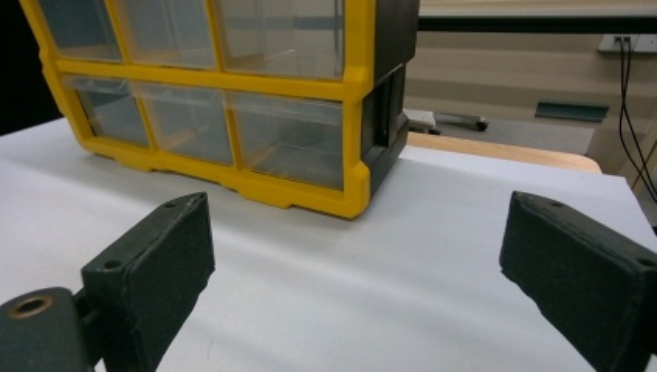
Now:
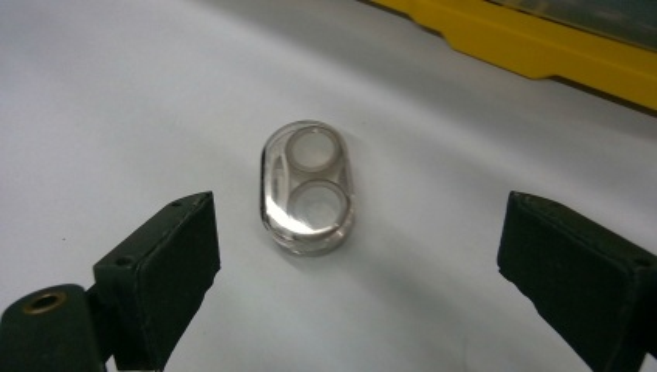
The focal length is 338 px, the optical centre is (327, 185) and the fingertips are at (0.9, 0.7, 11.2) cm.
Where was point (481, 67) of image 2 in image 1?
[259, 205]
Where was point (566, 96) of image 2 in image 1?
[300, 214]
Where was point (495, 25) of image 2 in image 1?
[258, 182]
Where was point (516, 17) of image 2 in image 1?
[272, 179]
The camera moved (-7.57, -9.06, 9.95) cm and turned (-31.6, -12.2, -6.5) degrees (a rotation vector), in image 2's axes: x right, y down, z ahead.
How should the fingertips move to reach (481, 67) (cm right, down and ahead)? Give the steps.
Same point in image 1: (259, 205)
Lens distortion: small
Corrected for the turn = (259, 205) rotated by (31.6, 12.2, 6.5) degrees = (339, 0)
Disparity in x = 339 - 481 = -142 px
Pixels from centre = 339 - 327 = 12 px
Depth = (focal length × move right - pixels from centre × move ahead) / disparity = (338 × (-7.57) - 12 × 9.95) / (-142) = (-2558.66 - 119.4) / (-142) = -2678.06 / (-142) = 18.9 cm
Right of the camera = (x - centre x) × depth / focal length = (481 - 327) × 18.9 / 338 = 8.6 cm
Down from the camera = (y - centre y) × depth / focal length = (67 - 185) × 18.9 / 338 = -6.6 cm
Offset = (right, down, depth) - fingertips = (8.6, -6.6, 18.9) - (0.9, 0.7, 11.2) = (7.7, -7.3, 7.7) cm
If I closed now, would that point be between the fingertips? no
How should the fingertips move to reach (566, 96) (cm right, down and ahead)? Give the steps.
Same point in image 1: (300, 214)
Lens distortion: small
Corrected for the turn = (300, 214) rotated by (31.6, 12.2, 6.5) degrees = (384, 15)
Disparity in x = 384 - 566 = -182 px
Pixels from centre = 384 - 327 = 57 px
Depth = (focal length × move right - pixels from centre × move ahead) / disparity = (338 × (-7.57) - 57 × 9.95) / (-182) = (-2558.66 - 567.15) / (-182) = -3125.81 / (-182) = 17.2 cm
Right of the camera ≈ 12.3 cm
Down from the camera ≈ -4.6 cm
Offset = (right, down, depth) - fingertips = (12.3, -4.6, 17.2) - (0.9, 0.7, 11.2) = (11.4, -5.3, 6.0) cm
If I closed now, would that point be between the fingertips? no
